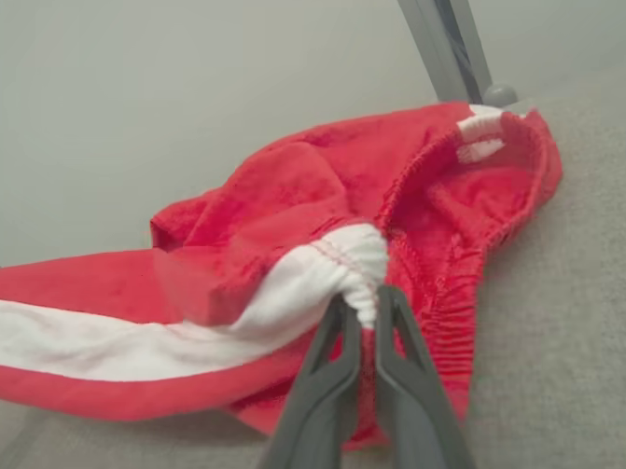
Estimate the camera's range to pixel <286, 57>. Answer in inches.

Around 23.1 in.

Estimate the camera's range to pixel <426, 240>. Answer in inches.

Around 7.0 in.

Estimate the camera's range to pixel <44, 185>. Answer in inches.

Around 33.2 in.

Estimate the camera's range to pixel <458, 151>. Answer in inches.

Around 7.5 in.

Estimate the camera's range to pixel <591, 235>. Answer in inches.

Around 6.3 in.

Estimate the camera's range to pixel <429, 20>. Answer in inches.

Around 20.4 in.

